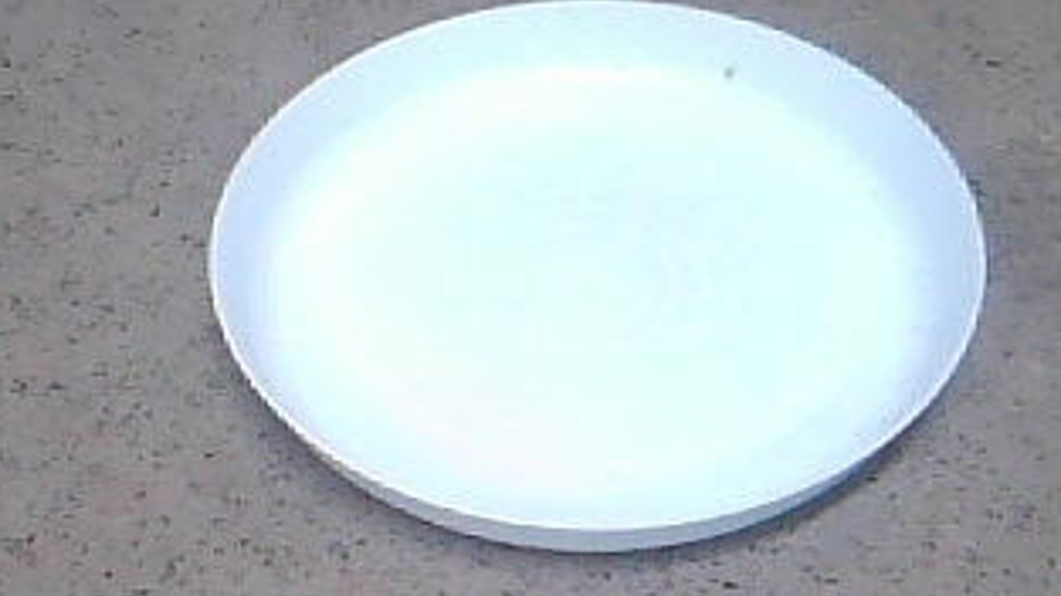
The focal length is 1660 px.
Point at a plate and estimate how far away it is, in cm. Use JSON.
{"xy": [594, 275], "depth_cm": 41.6}
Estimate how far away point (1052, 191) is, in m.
0.432
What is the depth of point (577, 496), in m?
0.371
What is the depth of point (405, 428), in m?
0.386
